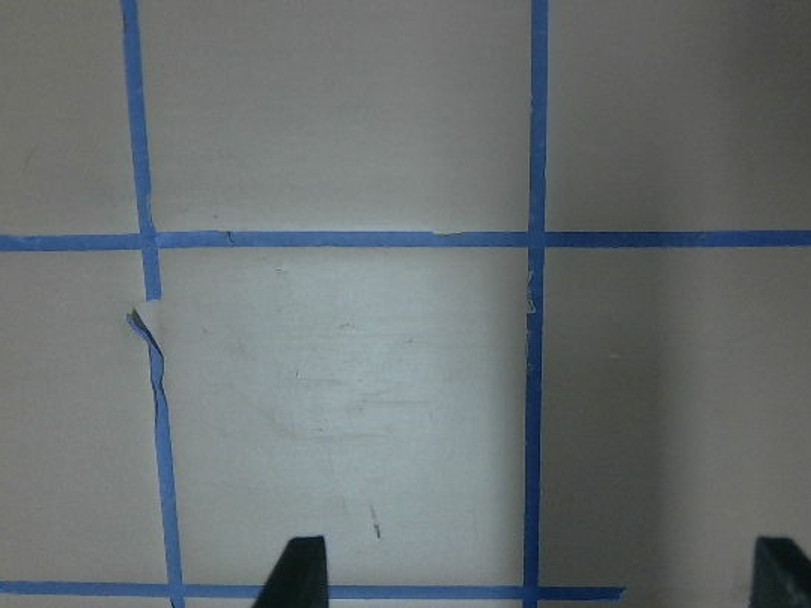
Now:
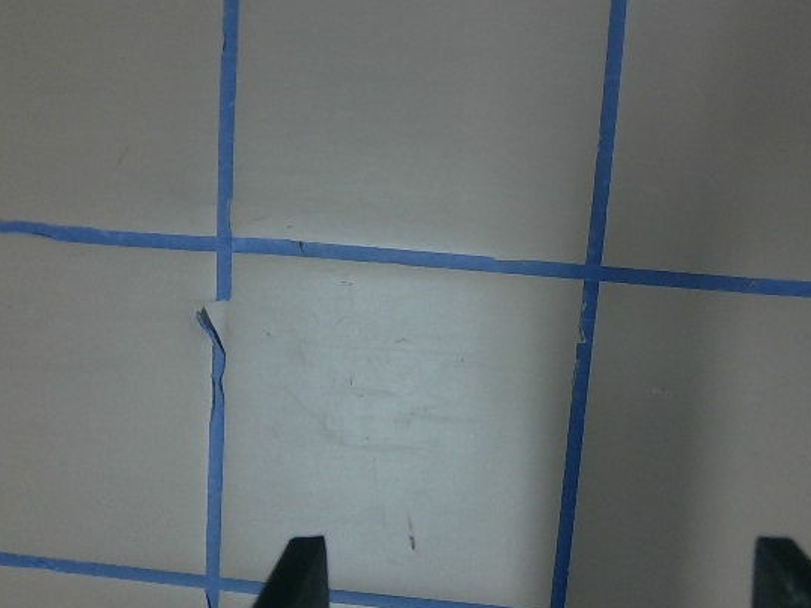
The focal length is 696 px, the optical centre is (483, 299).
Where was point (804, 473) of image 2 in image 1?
[768, 425]
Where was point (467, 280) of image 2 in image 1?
[407, 258]
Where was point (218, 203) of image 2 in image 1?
[137, 198]
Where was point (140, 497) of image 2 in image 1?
[91, 510]
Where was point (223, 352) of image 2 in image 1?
[160, 354]
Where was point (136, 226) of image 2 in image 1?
[52, 229]
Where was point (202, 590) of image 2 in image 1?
[166, 599]
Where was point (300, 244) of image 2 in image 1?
[228, 234]
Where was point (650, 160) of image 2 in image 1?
[587, 116]
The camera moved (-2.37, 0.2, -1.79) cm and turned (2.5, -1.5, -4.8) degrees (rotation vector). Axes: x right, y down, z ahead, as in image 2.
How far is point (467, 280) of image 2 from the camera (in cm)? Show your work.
Match in image 1: (407, 258)
Lens distortion: small
Corrected for the turn = (407, 258) rotated by (-2.5, 1.5, 4.8) degrees = (428, 283)
Shift in x = 428 - 467 = -39 px
Pixels from centre = 428 - 483 = -55 px
Depth = (focal length * move right - pixels from centre * move ahead) / shift = (696 * (-2.37) - (-55) * (-1.79)) / (-39) = (-1649.52 - 98.45) / (-39) = -1747.97 / (-39) = 44.8 cm
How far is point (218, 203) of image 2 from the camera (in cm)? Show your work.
Match in image 1: (137, 198)
Lens distortion: small
Corrected for the turn = (137, 198) rotated by (-2.5, 1.5, 4.8) degrees = (170, 203)
Shift in x = 170 - 218 = -48 px
Pixels from centre = 170 - 483 = -313 px
Depth = (focal length * move right - pixels from centre * move ahead) / shift = (696 * (-2.37) - (-313) * (-1.79)) / (-48) = (-1649.52 - 560.27) / (-48) = -2209.79 / (-48) = 46.0 cm
